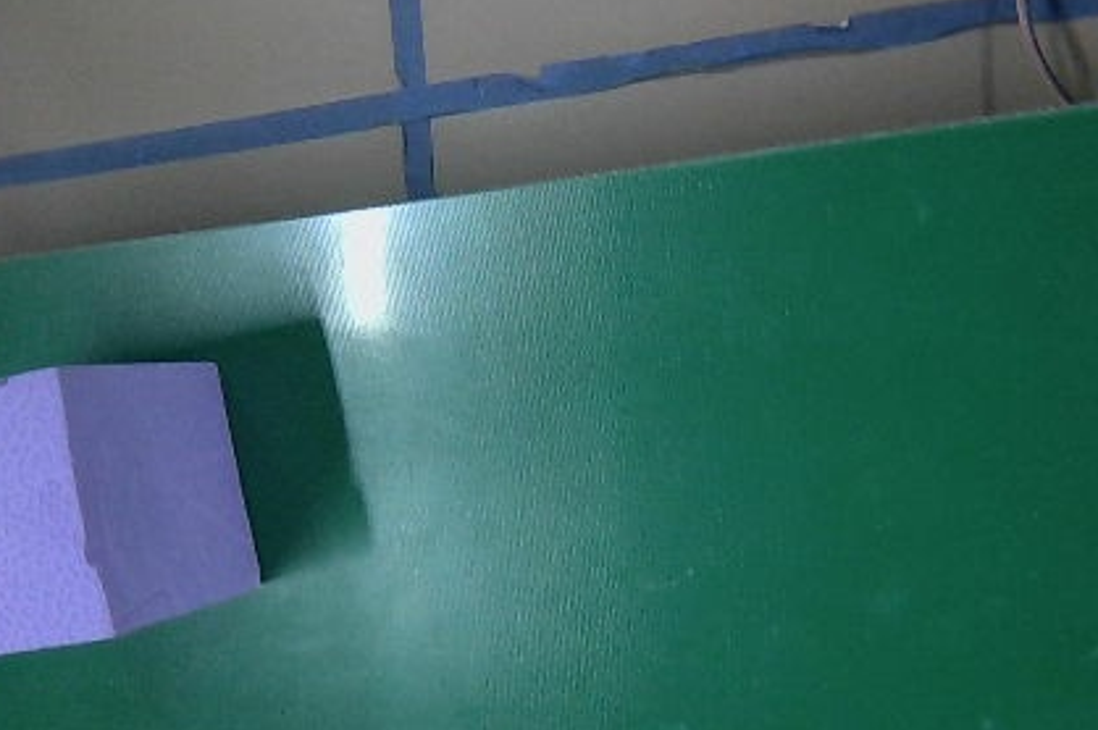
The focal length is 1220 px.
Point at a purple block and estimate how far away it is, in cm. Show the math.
Pixel: (56, 505)
Edges: (29, 373), (92, 638)
Span in pixels = √((92 − 29)² + (638 − 373)²) = 272 px
Physical span ≈ 6.0 cm
Distance = focal length × physical span ÷ span in pixels = 1220 × 6.0 ÷ 272 = 26.9 cm
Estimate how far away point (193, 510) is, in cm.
29.6
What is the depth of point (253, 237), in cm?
30.4
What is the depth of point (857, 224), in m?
0.26
